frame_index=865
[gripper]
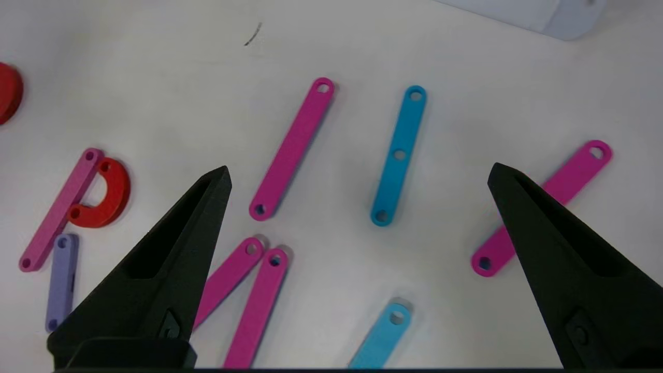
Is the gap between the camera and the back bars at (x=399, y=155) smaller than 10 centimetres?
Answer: Nope
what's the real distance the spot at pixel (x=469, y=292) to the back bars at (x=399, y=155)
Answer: 12 centimetres
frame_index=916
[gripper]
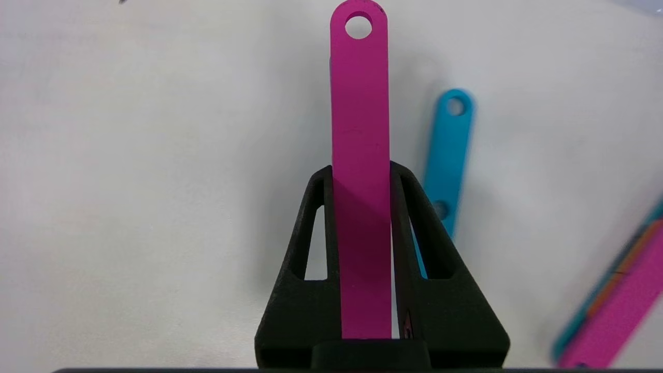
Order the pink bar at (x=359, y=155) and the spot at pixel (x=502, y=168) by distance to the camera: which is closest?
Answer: The pink bar at (x=359, y=155)
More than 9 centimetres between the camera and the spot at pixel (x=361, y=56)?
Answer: Yep
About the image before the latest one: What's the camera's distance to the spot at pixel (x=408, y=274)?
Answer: 26 centimetres
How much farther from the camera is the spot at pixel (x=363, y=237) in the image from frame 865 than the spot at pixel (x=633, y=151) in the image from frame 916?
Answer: 8 centimetres
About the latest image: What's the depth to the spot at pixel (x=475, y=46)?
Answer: 18 centimetres
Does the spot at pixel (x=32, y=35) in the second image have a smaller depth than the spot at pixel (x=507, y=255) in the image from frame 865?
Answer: Yep
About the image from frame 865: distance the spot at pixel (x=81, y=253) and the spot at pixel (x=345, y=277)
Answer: 24 centimetres
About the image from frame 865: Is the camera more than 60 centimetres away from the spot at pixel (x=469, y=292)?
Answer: Nope
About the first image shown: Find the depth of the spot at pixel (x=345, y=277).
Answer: 26 centimetres
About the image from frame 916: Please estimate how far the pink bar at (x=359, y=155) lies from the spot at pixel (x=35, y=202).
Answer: 15 centimetres
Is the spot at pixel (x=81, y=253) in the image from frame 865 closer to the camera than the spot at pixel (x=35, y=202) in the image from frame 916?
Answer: Nope
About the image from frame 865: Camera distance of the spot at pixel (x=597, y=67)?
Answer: 26 centimetres
